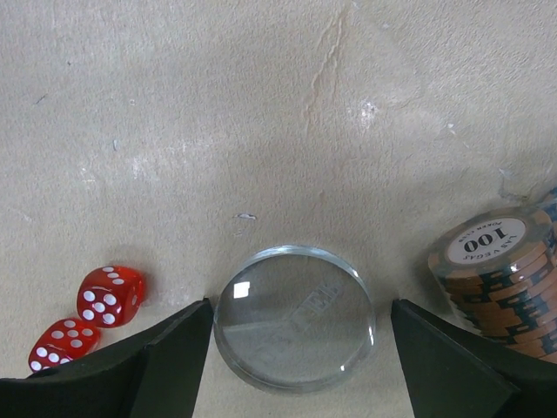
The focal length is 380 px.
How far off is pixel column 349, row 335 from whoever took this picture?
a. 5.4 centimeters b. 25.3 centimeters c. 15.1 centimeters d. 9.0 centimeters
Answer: c. 15.1 centimeters
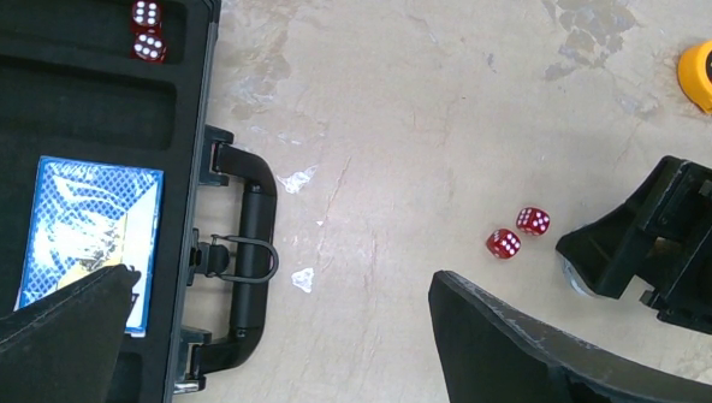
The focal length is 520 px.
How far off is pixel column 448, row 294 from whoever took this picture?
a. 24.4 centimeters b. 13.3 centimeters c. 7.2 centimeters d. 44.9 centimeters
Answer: b. 13.3 centimeters
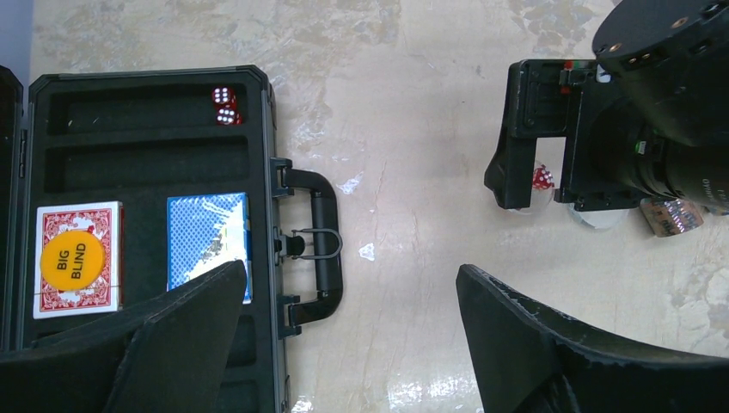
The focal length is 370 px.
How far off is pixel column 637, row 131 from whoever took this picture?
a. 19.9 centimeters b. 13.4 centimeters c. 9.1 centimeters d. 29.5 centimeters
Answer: a. 19.9 centimeters
